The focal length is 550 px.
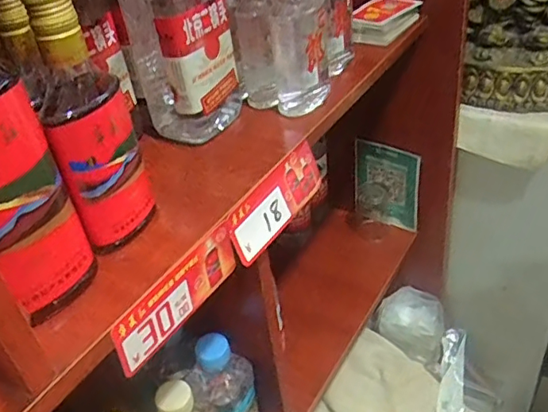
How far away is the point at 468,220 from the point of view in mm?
880

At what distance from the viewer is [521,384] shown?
3.333 feet

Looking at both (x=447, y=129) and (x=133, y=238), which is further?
(x=447, y=129)

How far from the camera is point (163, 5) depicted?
1.412ft

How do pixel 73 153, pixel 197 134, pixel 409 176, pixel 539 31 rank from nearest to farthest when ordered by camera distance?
pixel 73 153 → pixel 197 134 → pixel 539 31 → pixel 409 176

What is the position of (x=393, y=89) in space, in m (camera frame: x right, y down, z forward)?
(0.166, -0.161, 0.767)

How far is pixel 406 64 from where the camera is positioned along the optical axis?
0.738 meters

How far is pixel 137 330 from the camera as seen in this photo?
1.152ft

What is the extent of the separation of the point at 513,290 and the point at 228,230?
0.709 meters

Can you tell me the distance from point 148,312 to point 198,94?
19.0 cm

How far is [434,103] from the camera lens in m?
0.753

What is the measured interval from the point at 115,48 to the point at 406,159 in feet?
1.549

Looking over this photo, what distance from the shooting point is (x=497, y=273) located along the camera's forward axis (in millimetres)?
934

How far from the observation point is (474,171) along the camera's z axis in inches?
31.15

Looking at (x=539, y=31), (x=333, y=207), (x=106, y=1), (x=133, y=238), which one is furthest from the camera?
(x=333, y=207)

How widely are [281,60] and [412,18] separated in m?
0.258

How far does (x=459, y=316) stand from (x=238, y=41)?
28.03 inches

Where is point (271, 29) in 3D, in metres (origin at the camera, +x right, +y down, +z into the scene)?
(-0.002, -0.150, 0.472)

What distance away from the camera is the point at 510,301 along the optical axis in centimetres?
96.0

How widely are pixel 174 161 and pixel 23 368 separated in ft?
0.747

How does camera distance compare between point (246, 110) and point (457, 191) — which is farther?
point (457, 191)

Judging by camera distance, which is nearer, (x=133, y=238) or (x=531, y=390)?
(x=133, y=238)

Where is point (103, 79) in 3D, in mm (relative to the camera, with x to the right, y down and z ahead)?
(-107, -80, 347)
